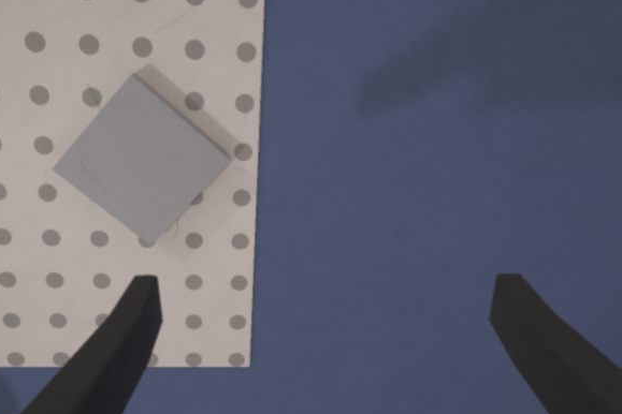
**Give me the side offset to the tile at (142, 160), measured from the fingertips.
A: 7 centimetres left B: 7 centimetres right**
A

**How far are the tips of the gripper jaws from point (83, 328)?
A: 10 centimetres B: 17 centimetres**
B

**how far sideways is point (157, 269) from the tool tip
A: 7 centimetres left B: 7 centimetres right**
A

